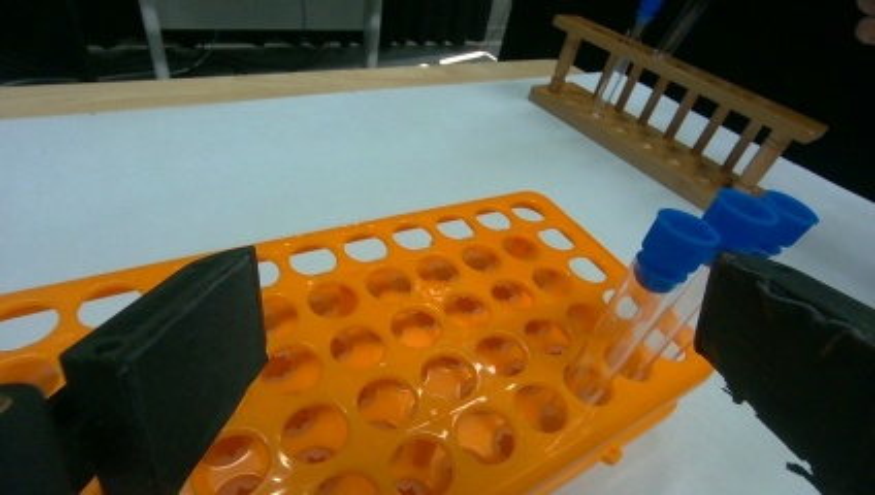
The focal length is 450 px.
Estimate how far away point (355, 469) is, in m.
0.121
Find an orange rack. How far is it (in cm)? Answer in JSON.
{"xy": [436, 304], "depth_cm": 17.2}
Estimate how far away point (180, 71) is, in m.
1.684
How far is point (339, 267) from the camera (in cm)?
17.8
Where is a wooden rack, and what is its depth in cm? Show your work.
Location: (644, 145)
Opposite edges: (555, 74), (768, 168)
Apparent span = sqrt((768 - 555)^2 + (168 - 74)^2) = 233 px
Physical span ≈ 21.6 cm
Distance = focal length * physical span / apparent span = 450 * 21.6 / 233 = 41.7 cm
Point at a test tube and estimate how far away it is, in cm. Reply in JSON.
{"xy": [682, 240], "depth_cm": 11.3}
